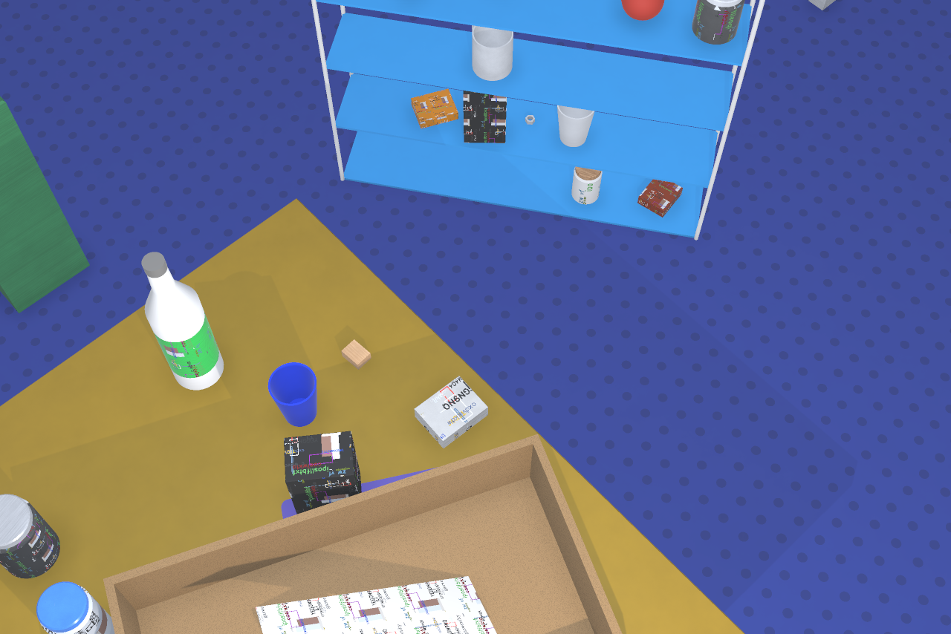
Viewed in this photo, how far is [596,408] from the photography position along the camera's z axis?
2.64 metres

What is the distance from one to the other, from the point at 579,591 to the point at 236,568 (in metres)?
0.47

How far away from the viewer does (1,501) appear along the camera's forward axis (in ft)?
5.28

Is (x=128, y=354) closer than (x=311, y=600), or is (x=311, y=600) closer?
(x=311, y=600)

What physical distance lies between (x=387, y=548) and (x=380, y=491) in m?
0.12

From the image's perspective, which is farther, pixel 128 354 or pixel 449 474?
pixel 128 354

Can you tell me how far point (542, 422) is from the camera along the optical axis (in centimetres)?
262.7

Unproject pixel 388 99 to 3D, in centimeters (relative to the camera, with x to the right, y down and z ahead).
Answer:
(-20.0, -50.1, 281.1)

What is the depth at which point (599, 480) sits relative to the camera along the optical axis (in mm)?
2560

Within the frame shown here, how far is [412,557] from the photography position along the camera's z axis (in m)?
1.70

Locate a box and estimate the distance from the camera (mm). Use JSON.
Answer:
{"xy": [451, 411], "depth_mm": 1787}

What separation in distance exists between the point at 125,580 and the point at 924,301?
1941 millimetres

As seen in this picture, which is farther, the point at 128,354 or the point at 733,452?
the point at 733,452

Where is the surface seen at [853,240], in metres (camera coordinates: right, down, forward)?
(0.886, -0.180, 2.860)

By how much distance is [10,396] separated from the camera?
2662 mm

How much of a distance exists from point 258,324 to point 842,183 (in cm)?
164.4

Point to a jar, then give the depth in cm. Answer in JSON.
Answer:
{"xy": [72, 611], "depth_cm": 151.7}

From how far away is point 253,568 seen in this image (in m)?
1.69

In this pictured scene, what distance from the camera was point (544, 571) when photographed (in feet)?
5.55
